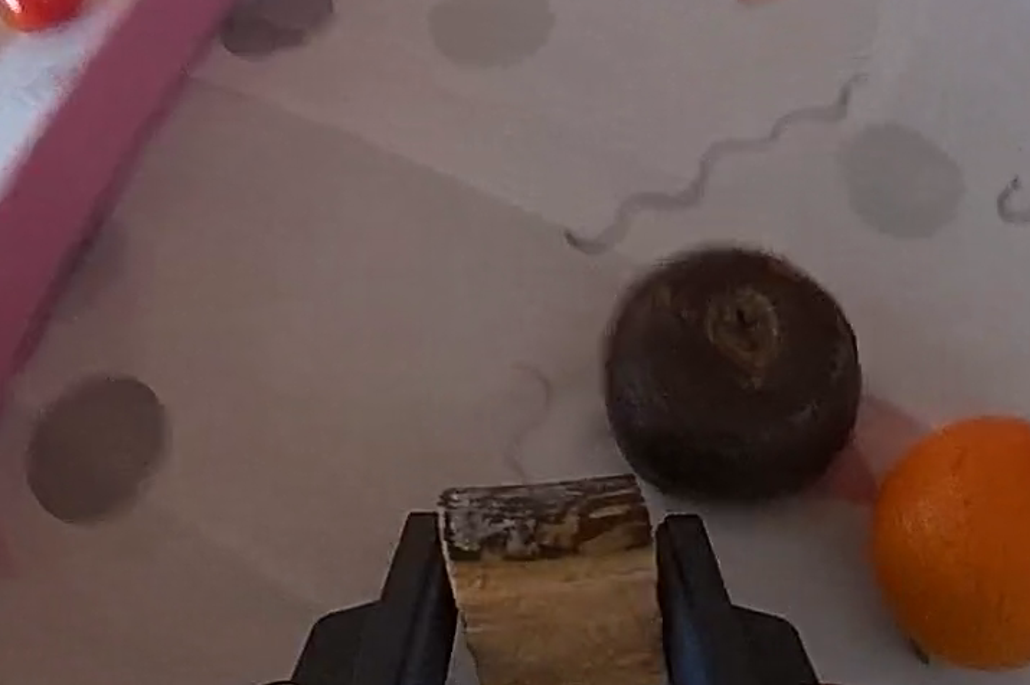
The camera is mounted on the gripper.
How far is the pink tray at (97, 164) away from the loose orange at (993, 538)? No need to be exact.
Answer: The distance is about 19 cm.
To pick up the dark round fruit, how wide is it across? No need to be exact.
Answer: About 4 cm.
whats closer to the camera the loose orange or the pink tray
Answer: Closer: the loose orange
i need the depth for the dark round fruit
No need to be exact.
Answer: About 14 cm.
